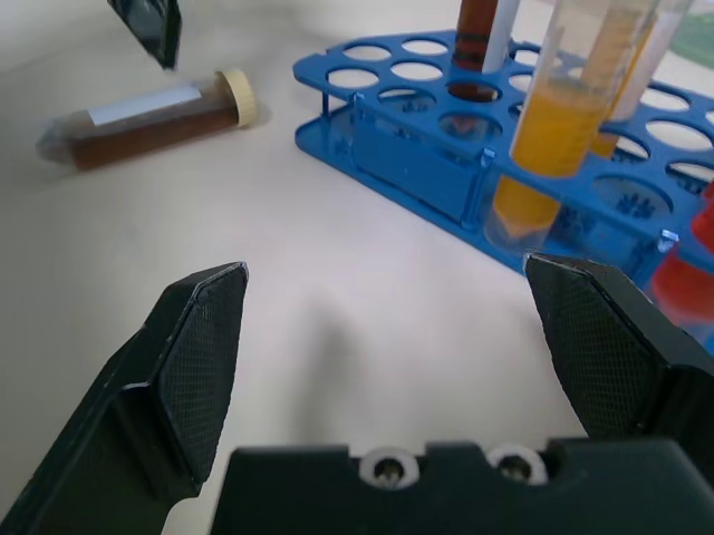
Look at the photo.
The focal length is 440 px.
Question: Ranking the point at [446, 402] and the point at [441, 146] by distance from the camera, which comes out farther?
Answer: The point at [441, 146]

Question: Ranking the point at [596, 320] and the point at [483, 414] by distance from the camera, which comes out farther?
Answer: The point at [483, 414]

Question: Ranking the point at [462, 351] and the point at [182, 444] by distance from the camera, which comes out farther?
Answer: The point at [462, 351]

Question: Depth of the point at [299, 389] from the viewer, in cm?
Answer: ~14.7 centimetres

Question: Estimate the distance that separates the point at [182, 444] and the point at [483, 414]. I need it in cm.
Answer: ~10.7 centimetres

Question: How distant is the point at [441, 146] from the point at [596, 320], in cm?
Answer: ~13.0 centimetres

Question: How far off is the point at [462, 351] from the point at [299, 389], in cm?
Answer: ~6.0 centimetres

